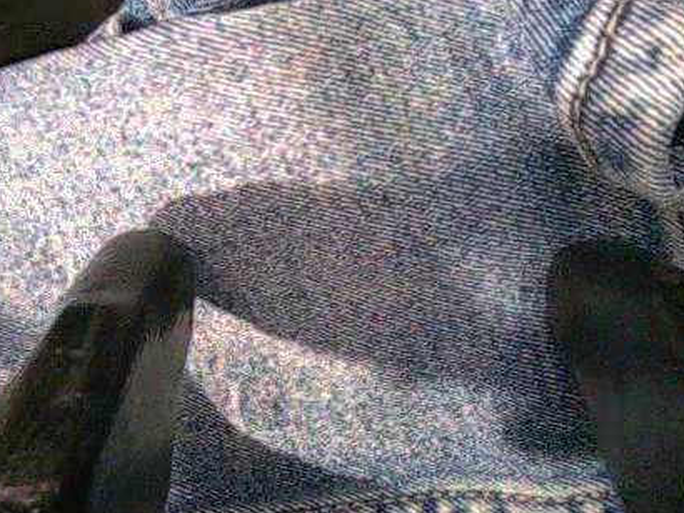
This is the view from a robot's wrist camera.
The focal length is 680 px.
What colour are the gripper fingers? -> Black or very dark grey
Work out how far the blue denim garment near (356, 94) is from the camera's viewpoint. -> Close to 0.101 meters.
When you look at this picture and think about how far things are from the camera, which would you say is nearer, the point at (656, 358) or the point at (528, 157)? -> Going with the point at (656, 358).
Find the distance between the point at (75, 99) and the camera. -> It's 0.106 meters away.
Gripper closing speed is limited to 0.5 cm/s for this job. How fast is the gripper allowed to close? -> 0.5 cm/s
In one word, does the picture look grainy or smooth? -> Grainy
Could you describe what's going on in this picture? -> A close-up shows faded denim fabric filling most of the view, with visible stitching along the bottom and a stitched, folded part at the upper right. Two dark gripper fingers reach in from the lower left and right, and shadows fall across the cloth.
